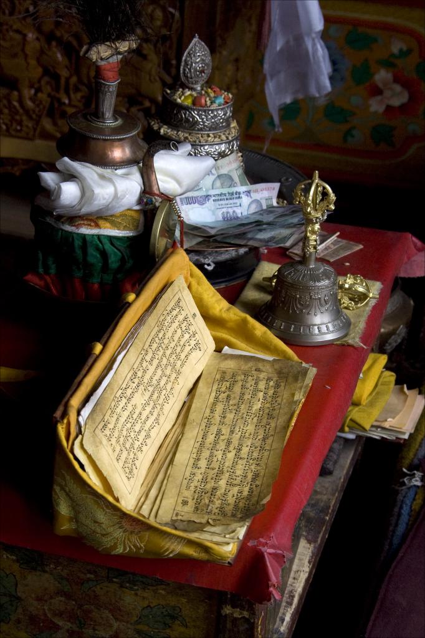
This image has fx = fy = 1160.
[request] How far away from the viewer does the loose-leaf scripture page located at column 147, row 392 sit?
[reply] 98.2 centimeters
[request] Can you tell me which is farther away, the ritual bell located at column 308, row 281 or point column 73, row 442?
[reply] the ritual bell located at column 308, row 281
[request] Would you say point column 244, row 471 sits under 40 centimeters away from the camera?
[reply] no
